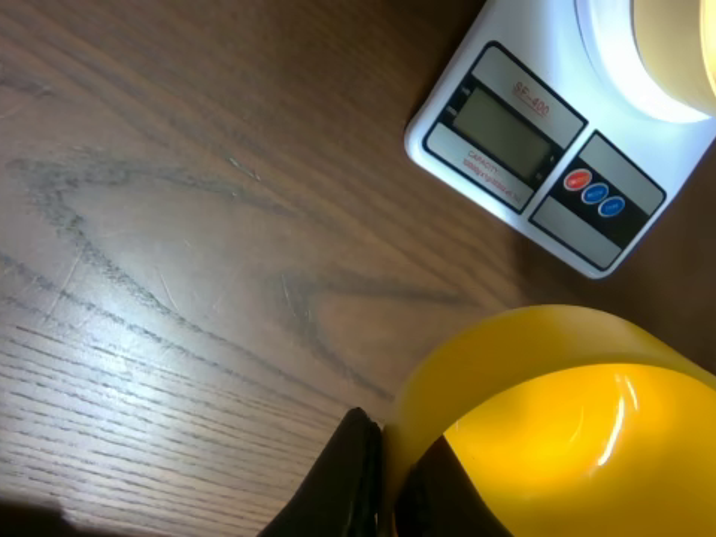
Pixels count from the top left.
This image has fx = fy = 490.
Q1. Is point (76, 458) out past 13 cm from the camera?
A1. Yes

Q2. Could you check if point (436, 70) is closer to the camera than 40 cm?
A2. Yes

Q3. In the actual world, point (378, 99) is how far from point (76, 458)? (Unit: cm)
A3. It's about 22.6 cm.

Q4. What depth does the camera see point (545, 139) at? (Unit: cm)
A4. Roughly 22.9 cm.

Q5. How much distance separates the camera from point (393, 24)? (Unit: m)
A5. Point (393, 24) sits about 0.213 m away.

